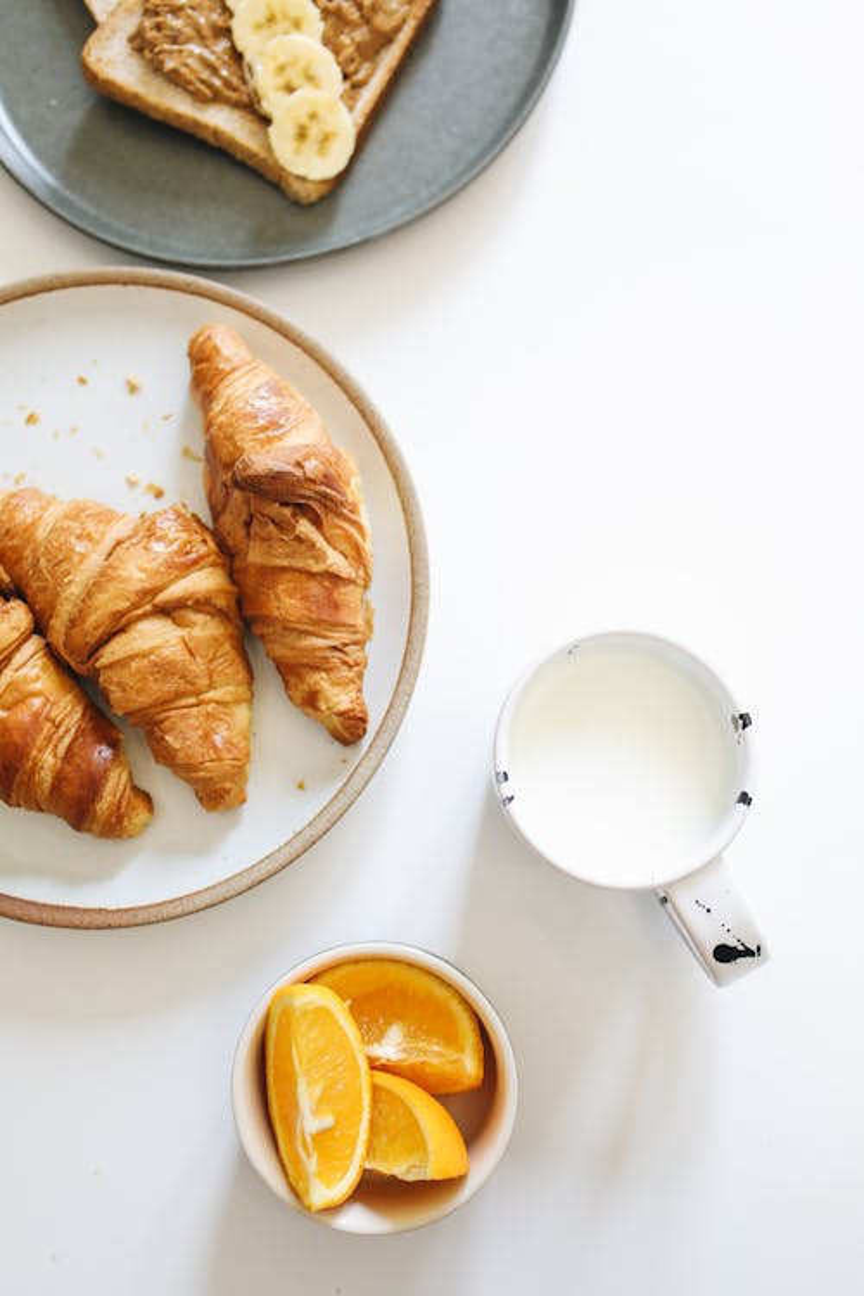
Before I do anything, I need to know how wide the white ceramic bowl at [467, 1108] is.
A: 9 cm
B: 13 cm
C: 7 cm
D: 19 cm
A: 9 cm
How long is the orange wedge at [317, 1092] in reality?
A: 7 cm
B: 3 cm
C: 11 cm
D: 4 cm
A: 7 cm
gripper aperture needed for the mug handle at [716, 923]?
A: 4 cm
B: 14 cm
C: 8 cm
D: 2 cm
D: 2 cm
Does a 5.5 cm opening suffice to grasp the white enamel mug at [636, 783] across its width?
A: Yes
B: No
B: No
The croissant at [289, 529], length end to end?
A: 14 cm
B: 9 cm
A: 14 cm
From this vantage point, how far off is the orange wedge at [317, 1092]?
A: 62 cm
B: 22 cm
C: 13 cm
D: 37 cm
A: 62 cm
Judging by the image, how wide do you think the orange wedge at [317, 1092] is?
A: 3 cm
B: 5 cm
A: 3 cm
Give me the longest visible dimension of the white enamel mug at [636, 783].
A: 23 cm
B: 4 cm
C: 7 cm
D: 12 cm
D: 12 cm
